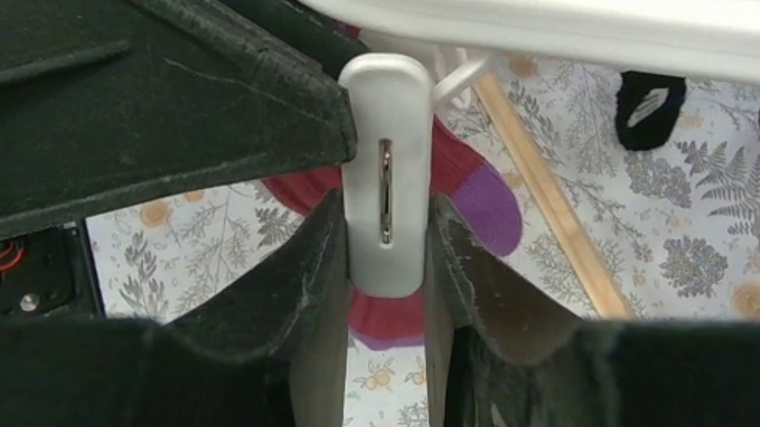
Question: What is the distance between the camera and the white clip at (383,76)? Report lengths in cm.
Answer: About 10.7 cm.

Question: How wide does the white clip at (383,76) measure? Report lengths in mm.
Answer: About 15 mm.

